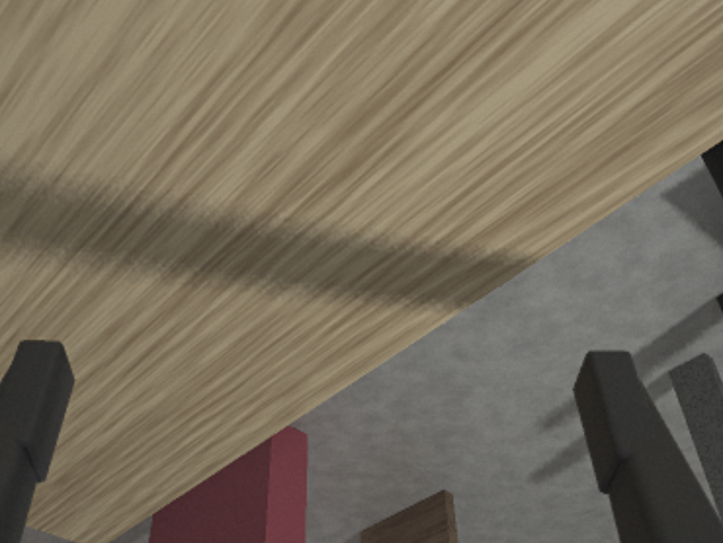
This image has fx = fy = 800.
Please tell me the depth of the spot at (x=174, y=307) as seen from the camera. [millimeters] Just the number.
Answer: 534
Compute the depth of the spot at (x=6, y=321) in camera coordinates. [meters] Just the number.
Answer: 0.540
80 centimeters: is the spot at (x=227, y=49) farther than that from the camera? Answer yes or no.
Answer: no
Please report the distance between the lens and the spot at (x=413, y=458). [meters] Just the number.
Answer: 2.399
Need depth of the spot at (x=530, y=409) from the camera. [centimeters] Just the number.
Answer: 222.0
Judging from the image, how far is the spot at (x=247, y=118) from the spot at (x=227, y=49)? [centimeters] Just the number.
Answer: 4.2
